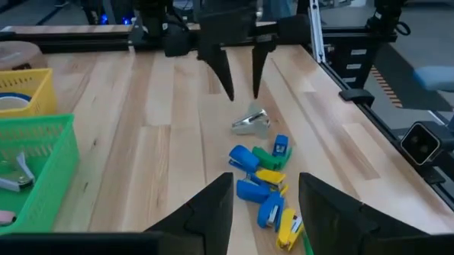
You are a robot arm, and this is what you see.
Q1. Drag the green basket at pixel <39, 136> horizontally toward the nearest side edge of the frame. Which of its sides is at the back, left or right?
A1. right

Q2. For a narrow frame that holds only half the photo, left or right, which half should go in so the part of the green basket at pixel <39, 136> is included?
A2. left

